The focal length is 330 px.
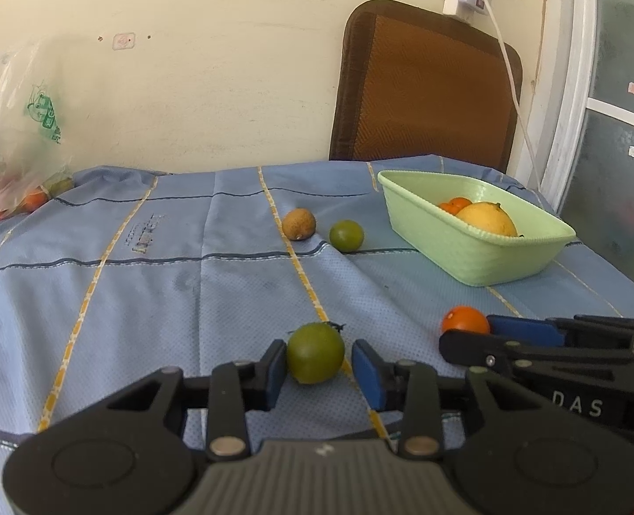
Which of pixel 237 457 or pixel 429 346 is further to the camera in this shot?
pixel 429 346

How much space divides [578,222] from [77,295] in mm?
758

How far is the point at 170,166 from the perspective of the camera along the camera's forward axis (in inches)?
17.58

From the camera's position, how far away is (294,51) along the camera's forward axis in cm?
40.5

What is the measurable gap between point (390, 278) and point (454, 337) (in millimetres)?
87

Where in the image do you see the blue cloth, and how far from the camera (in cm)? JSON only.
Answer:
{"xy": [184, 286], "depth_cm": 20.9}

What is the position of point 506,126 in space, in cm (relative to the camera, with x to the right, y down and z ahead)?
(37.5, -26.7, 53.6)

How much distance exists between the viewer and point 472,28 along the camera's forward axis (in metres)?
0.409

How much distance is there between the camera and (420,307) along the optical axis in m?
0.215

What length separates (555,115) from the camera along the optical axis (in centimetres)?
50.5

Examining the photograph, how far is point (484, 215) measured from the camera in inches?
9.53

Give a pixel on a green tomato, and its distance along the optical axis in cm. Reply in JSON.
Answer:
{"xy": [315, 353], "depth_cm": 13.5}

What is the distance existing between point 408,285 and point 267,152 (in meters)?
0.333

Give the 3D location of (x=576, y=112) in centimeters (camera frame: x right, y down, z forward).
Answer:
(49.1, -28.7, 43.3)

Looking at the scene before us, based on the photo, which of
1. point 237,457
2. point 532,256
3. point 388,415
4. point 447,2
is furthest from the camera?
point 447,2

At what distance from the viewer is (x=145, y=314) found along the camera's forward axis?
0.180 metres

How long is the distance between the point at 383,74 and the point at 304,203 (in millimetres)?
254

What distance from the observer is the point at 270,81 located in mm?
422

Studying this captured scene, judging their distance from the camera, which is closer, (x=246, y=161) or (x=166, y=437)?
(x=166, y=437)
